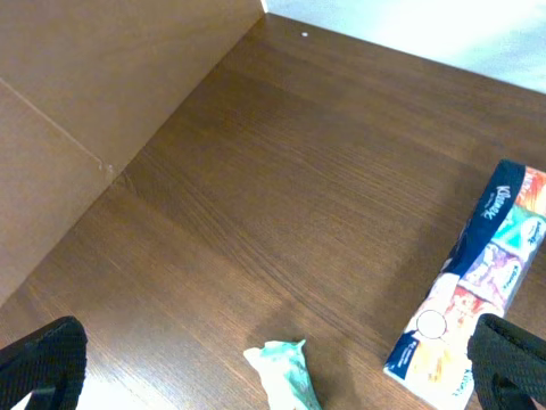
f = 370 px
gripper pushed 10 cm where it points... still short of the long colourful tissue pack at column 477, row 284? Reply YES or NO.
YES
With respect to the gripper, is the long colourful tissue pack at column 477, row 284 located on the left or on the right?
Right, no doubt.
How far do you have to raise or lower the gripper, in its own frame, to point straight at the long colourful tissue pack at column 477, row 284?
Go 15.2 cm down.
